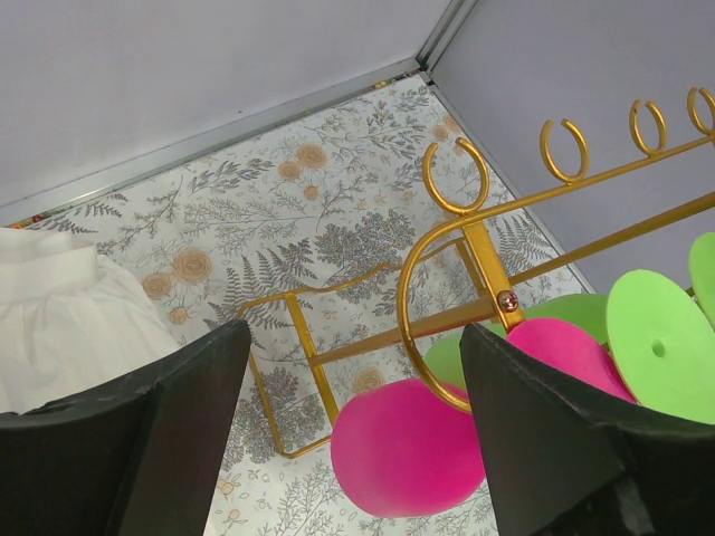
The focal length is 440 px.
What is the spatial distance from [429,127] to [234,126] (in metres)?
0.295

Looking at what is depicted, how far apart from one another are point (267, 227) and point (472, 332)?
1.371 ft

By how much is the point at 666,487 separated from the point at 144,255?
0.487 metres

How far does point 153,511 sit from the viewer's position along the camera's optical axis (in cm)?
8.1

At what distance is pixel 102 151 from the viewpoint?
46.3cm

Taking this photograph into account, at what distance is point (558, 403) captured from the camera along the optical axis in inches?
3.07

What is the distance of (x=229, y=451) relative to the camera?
423 millimetres

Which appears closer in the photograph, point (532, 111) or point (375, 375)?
point (375, 375)

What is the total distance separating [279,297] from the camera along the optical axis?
0.488m

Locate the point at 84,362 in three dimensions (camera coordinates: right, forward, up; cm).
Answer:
(-23.1, 35.9, -7.4)

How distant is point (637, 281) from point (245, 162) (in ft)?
1.482

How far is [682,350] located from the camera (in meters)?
0.206

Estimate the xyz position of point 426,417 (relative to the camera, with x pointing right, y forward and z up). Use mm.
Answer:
(35, 233, -77)

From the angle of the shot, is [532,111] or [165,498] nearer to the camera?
[165,498]

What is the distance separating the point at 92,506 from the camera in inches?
2.57

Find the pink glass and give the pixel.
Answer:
[408,447]

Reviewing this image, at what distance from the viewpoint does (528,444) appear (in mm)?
87
